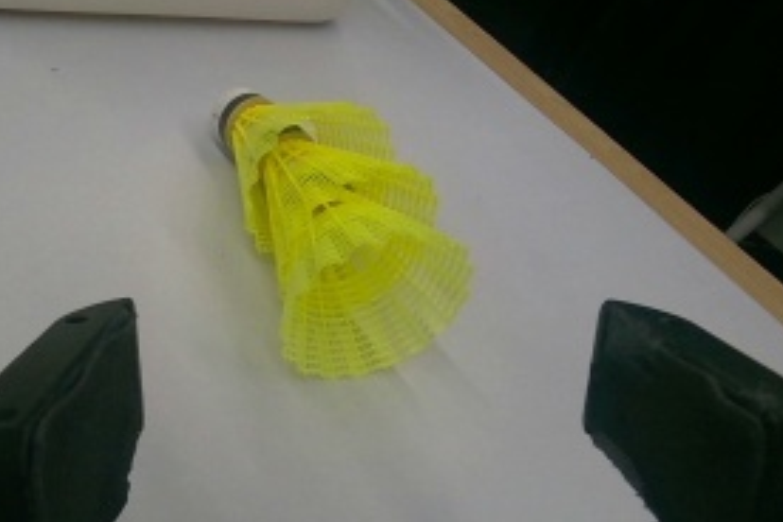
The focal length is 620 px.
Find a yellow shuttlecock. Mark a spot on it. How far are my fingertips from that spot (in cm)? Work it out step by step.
Where the fingertips would meet: pixel (359, 330), depth ≈ 11.2 cm
Yellow shuttlecock: pixel (339, 202), depth ≈ 19.9 cm
Forward = object depth - fingertip depth = 19.9 - 11.2 = 8.7 cm
Right of the fingertips ≈ 0.0 cm
Down from the fingertips ≈ -3.6 cm
Straight-line distance = √(forward² + right² + down²) = √(8.7² + 0.0² + (-3.6)²) = 9.4 cm
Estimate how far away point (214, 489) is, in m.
0.173
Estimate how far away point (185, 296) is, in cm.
21.3
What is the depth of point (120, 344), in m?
0.085
